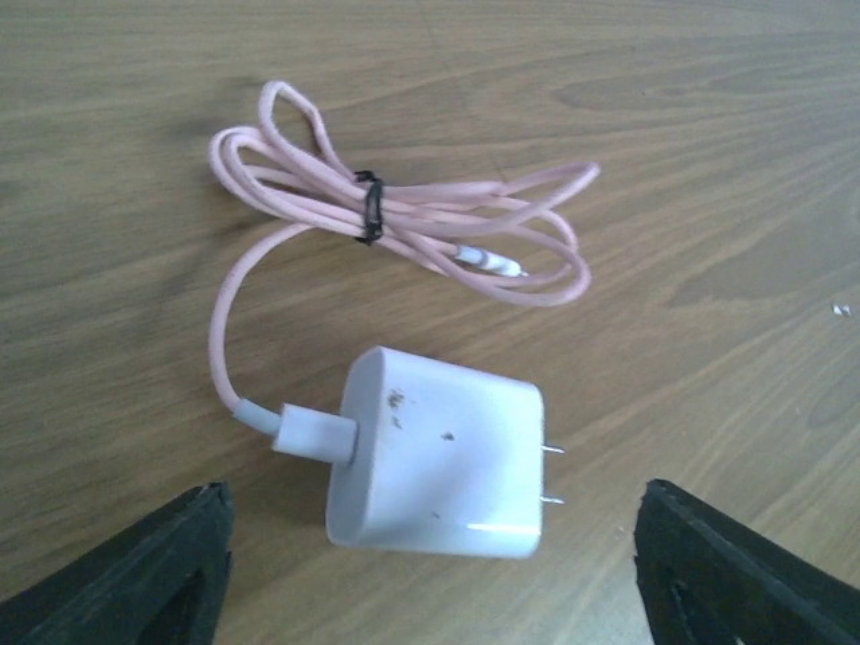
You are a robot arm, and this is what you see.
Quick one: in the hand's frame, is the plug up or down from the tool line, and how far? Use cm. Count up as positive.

0.2

